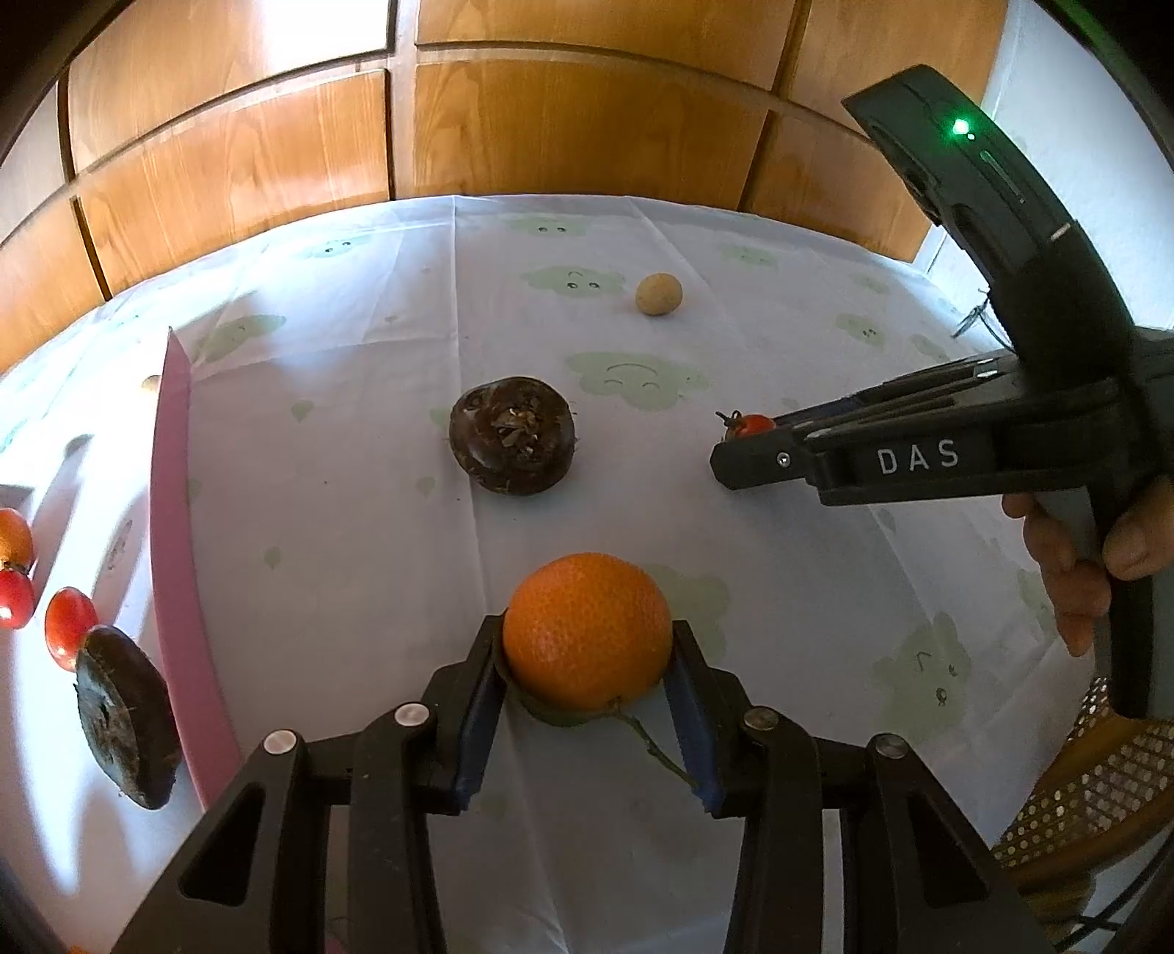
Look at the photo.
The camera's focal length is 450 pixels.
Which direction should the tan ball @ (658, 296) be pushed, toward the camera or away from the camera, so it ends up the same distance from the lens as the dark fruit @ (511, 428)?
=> Toward the camera.
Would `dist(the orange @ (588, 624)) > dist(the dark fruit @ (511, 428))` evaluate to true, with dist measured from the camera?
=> No.
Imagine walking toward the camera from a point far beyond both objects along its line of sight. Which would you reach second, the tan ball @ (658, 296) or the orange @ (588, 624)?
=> The orange.
